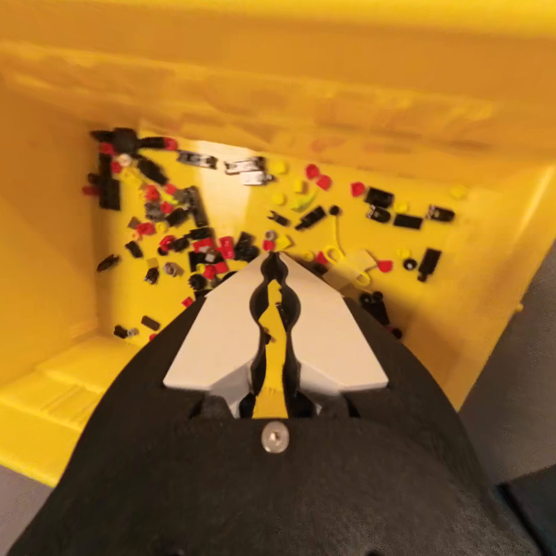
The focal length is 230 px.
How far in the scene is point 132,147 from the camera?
16.6 centimetres

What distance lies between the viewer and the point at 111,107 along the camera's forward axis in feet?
0.439

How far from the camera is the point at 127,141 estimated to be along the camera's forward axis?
165 millimetres

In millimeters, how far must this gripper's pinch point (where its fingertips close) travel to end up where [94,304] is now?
185

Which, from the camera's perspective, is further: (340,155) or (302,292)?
(340,155)

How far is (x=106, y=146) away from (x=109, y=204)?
0.135ft

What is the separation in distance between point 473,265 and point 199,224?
0.556ft

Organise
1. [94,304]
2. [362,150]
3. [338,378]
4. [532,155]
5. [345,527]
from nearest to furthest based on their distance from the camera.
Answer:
[345,527]
[338,378]
[532,155]
[362,150]
[94,304]

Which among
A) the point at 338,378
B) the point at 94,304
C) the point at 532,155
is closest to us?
the point at 338,378

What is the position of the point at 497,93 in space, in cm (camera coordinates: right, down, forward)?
(6.0, -5.0, 6.3)

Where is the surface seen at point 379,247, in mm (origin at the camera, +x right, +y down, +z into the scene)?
(67, -20, 155)

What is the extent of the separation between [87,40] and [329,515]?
0.471 feet

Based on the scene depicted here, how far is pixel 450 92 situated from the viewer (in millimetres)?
67

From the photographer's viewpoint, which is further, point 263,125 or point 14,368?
point 14,368

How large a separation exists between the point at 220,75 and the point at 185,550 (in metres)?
0.122

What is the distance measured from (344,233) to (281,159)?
6.3 centimetres

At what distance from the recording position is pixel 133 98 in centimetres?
11.5

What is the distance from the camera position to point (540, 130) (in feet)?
0.244

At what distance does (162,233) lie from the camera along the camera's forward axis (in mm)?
184

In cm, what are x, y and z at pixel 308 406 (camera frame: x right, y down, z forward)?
(2.4, 10.0, 18.1)

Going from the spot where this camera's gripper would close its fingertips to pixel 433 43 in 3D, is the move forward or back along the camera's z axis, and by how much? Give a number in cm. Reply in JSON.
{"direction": "back", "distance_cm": 10.0}

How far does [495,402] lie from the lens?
0.552 feet

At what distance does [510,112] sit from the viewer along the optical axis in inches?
2.73

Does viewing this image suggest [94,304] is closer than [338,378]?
No

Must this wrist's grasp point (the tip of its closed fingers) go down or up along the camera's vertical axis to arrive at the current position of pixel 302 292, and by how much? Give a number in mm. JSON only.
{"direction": "down", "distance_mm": 21}

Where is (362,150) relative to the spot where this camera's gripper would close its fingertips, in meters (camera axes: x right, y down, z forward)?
(0.042, -0.049, -0.035)

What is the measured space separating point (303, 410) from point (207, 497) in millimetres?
158
